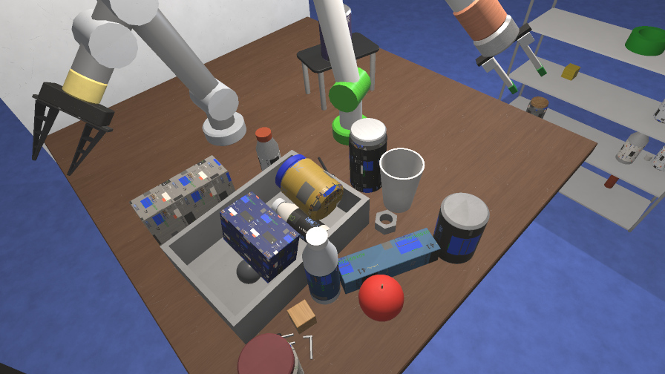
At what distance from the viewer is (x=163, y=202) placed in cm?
64.7

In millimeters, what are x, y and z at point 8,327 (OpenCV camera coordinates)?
(-1220, 530, 1396)

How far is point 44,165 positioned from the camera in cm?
199.5

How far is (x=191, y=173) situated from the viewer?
2.270ft

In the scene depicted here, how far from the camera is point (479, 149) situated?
32.42 inches

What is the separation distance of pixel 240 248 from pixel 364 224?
0.750 feet

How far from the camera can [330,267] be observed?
1.725 feet

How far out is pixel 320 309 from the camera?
60.0 centimetres

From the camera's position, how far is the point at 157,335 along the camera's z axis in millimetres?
1344

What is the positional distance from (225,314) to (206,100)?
46.3cm

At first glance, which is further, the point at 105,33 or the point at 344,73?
the point at 344,73

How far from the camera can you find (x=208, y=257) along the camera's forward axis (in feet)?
2.210

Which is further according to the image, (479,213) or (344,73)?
(344,73)

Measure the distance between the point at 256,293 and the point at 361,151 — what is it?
0.306 metres

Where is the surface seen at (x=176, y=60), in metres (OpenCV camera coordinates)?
(-0.296, -0.240, 0.702)

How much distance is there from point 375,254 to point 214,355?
29.4 centimetres

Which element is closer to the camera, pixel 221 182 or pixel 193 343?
pixel 193 343

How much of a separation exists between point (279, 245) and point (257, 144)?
0.247 meters

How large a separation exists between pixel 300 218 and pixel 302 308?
6.27 inches

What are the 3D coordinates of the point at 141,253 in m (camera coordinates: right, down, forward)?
(-0.357, 0.124, 0.692)

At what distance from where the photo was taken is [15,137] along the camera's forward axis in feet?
7.119
